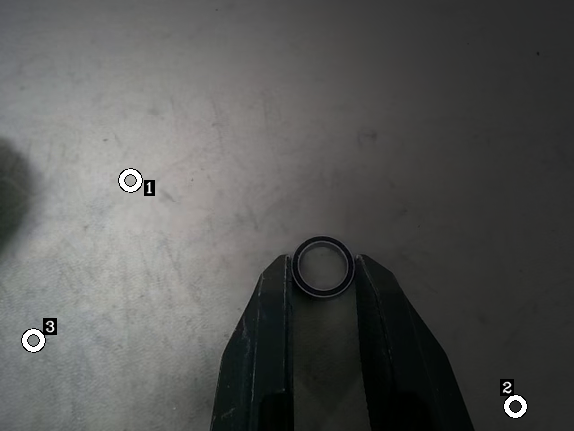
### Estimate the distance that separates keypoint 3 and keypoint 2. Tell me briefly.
Approximately 126 millimetres.

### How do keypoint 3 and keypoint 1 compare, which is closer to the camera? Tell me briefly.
Keypoint 3, I think.

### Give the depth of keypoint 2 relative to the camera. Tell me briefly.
Close to 90 millimetres.

